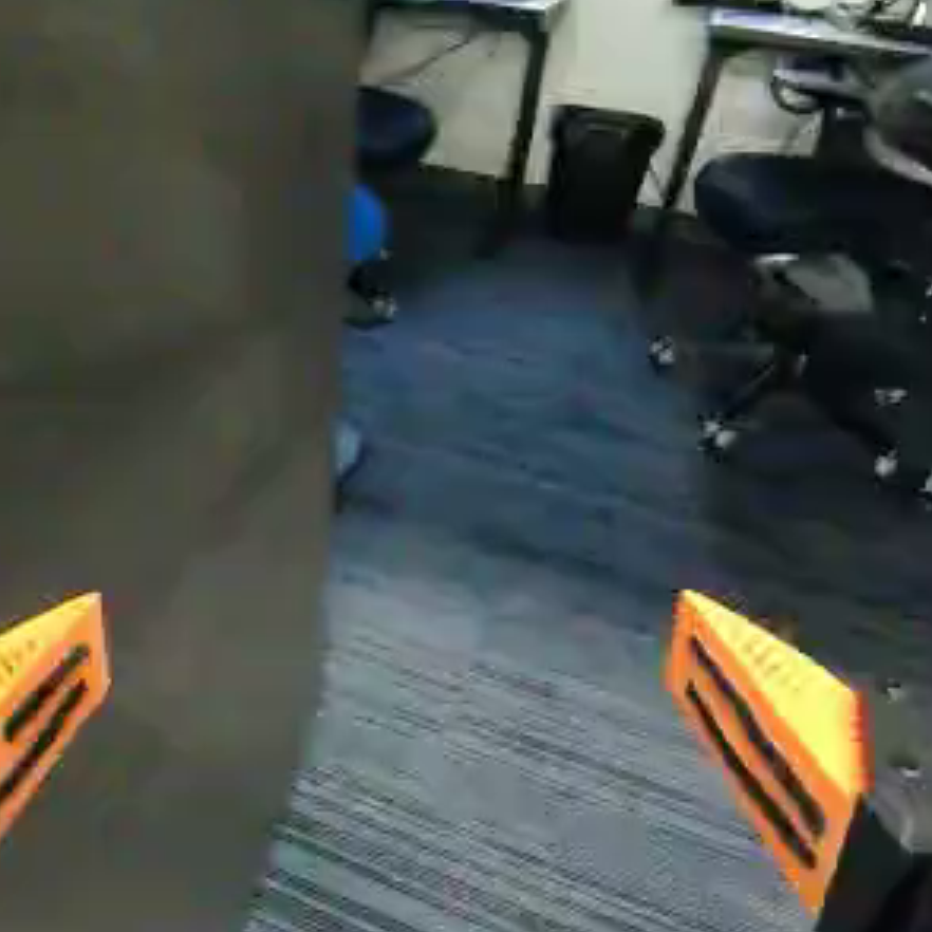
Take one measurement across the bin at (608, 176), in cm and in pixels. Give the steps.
Physical size ~ 31.9 cm
Edges: (551, 169), (642, 181)
Apparent size = sqrt((642 - 551)**2 + (181 - 169)**2) = 92 px
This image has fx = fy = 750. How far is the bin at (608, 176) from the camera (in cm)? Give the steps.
Distance = focal length * physical size / apparent size = 750 * 31.9 / 92 = 260.1 cm
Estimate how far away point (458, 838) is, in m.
1.015
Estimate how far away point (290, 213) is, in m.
0.528
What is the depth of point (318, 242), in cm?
61.5
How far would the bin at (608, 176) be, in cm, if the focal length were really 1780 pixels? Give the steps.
Distance = focal length * physical size / apparent size = 1780 * 31.9 / 92 = 617.2 cm
